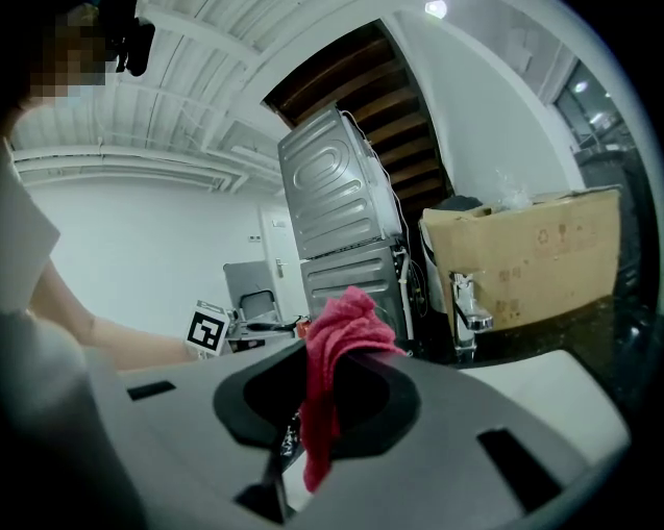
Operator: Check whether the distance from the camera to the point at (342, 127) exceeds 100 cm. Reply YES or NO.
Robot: NO.
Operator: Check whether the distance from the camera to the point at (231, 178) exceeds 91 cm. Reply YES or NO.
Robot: YES.
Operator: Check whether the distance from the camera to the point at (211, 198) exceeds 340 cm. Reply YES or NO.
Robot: NO.
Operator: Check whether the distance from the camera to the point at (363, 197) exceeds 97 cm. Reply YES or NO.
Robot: NO.
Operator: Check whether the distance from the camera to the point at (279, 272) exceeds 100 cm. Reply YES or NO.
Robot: YES.
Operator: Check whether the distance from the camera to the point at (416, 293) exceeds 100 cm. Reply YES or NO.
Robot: NO.
